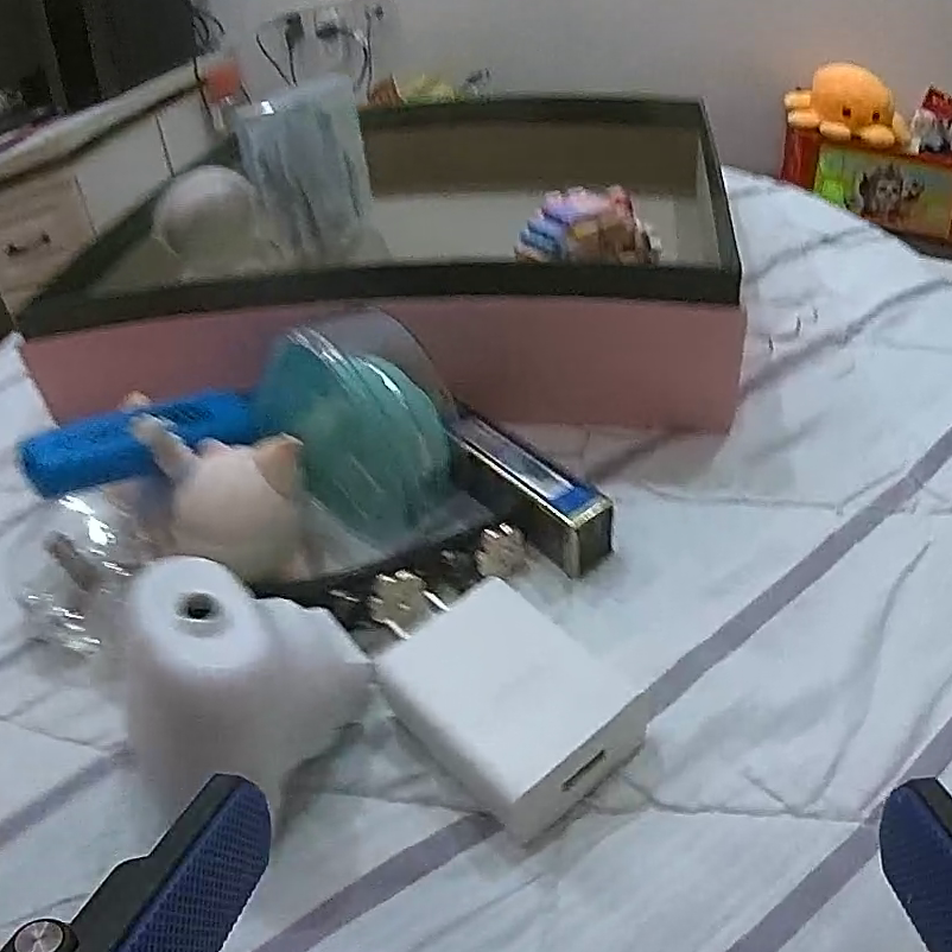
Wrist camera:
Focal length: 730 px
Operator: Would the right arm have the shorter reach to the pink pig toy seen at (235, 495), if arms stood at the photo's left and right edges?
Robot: No.
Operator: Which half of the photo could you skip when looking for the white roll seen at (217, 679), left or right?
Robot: Right.
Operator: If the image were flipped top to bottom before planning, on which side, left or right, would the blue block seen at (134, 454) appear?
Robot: Left.
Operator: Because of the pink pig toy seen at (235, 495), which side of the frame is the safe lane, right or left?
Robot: Right.
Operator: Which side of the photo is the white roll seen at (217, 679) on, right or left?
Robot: Left.
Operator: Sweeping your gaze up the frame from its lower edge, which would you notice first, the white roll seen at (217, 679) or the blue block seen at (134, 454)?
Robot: The white roll.
